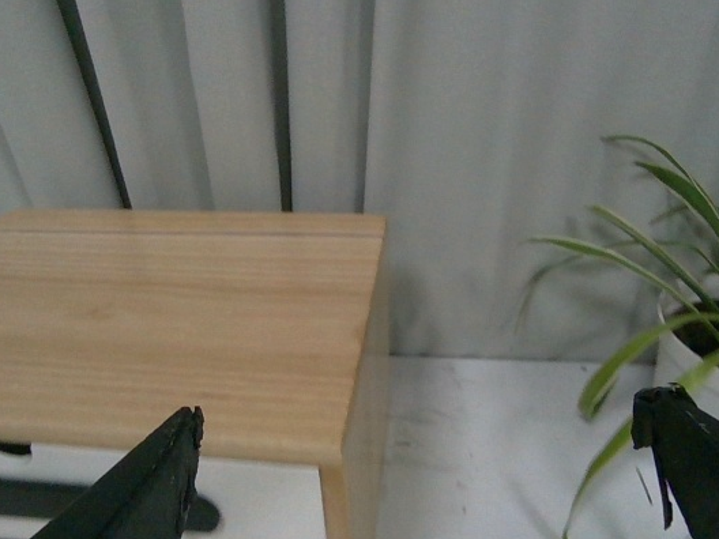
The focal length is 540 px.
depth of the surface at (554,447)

Around 50.9 cm

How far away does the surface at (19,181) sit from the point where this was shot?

Around 54.7 cm

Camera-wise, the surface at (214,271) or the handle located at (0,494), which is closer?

The handle located at (0,494)

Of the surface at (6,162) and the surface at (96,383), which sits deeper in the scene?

The surface at (6,162)

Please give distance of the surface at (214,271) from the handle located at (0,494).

Around 18.2 cm

